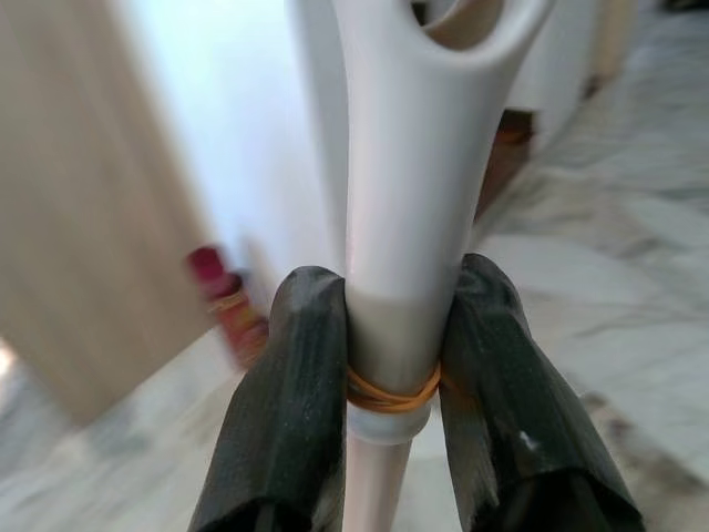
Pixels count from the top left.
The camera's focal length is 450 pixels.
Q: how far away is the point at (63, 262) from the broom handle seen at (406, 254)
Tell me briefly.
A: Just about 950 mm.
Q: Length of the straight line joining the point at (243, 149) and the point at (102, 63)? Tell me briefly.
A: About 296 mm.
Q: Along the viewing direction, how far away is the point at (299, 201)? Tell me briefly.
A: Maybe 789 mm.
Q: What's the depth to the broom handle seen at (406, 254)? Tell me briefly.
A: Somewhere near 71 mm.
